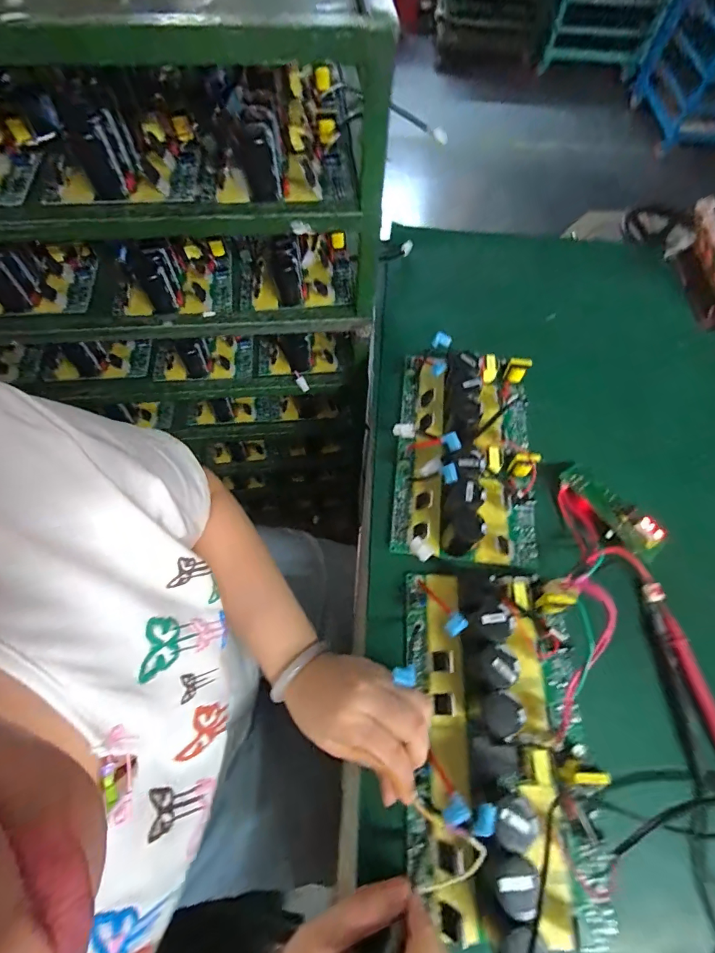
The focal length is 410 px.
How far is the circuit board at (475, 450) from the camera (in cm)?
41.8
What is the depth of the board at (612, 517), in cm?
39.4
